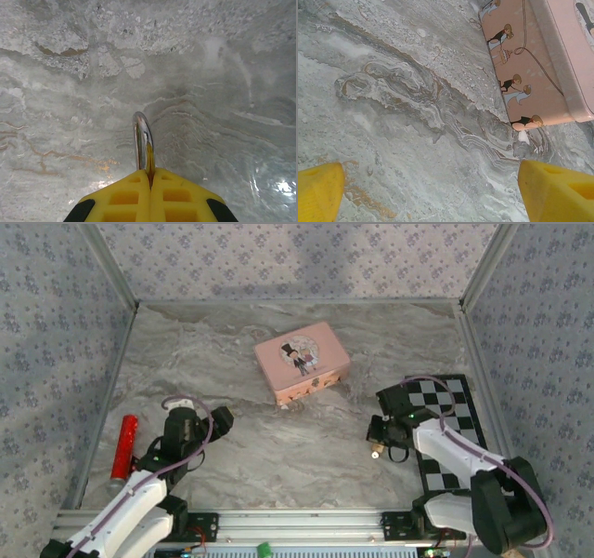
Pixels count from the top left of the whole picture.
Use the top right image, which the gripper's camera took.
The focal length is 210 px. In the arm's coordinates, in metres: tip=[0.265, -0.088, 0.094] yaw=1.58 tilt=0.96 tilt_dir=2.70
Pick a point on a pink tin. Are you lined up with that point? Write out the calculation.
Pink tin: at (530, 58)
Going straight down, the gripper lands at: (373, 175)
Gap right in the picture ~ 0.146 m
Gap up in the picture ~ 0.121 m
Picture right, in the arm's axes = (cos(yaw), sin(yaw)) = (cos(1.58), sin(1.58)) = (-0.009, 1.000)
Picture up, in the arm's axes = (-sin(yaw), cos(yaw)) = (-1.000, -0.009)
Move = gap right * picture right + gap up * picture up = 0.146 * (-0.009, 1.000) + 0.121 * (-1.000, -0.009) = (-0.122, 0.145) m
Goal = tip + move = (0.265, -0.088) + (-0.122, 0.145) = (0.143, 0.057) m
Length of the move = sqrt((-0.122)**2 + 0.145**2) = 0.189 m
Lined up (within 0.02 m)? 0.189 >= 0.02, so no
